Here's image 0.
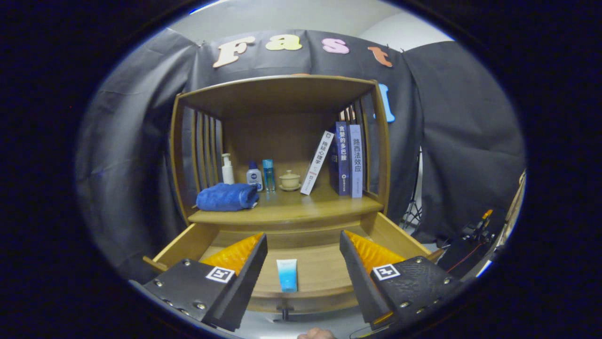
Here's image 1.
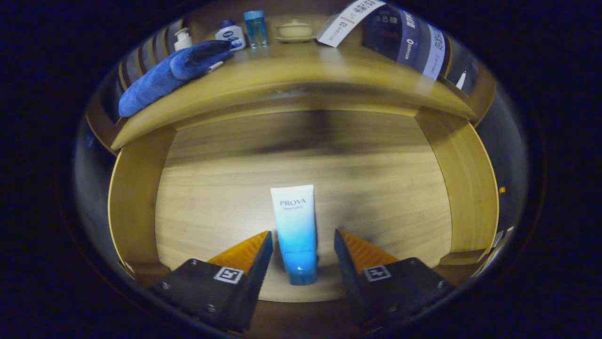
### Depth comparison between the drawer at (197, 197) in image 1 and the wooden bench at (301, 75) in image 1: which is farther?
Looking at the drawer at (197, 197) in image 1 and the wooden bench at (301, 75) in image 1, the one further back is the drawer.

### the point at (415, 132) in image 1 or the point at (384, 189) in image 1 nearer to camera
In the comparison between the point at (415, 132) in image 1 and the point at (384, 189) in image 1, the closer to the camera is the point at (384, 189) in image 1.

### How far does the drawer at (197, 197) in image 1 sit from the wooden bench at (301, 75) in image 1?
The distance from the wooden bench at (301, 75) in image 1 to the drawer at (197, 197) in image 1 is 20.7 cm.

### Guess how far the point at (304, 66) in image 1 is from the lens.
Seen from the camera, the point at (304, 66) in image 1 lies at a depth of 12.1 cm.

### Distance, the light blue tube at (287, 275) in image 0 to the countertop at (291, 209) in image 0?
The distance of the light blue tube at (287, 275) in image 0 from the countertop at (291, 209) in image 0 is about 19.6 cm.

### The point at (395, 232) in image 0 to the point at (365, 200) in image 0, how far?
Going straight from the point at (395, 232) in image 0 to the point at (365, 200) in image 0 covers 16.0 cm.

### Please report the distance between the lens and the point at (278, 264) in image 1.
The point at (278, 264) in image 1 is at a depth of 14.0 cm.

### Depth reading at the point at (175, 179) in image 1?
In camera coordinates, the point at (175, 179) in image 1 has a depth of 18.2 cm.

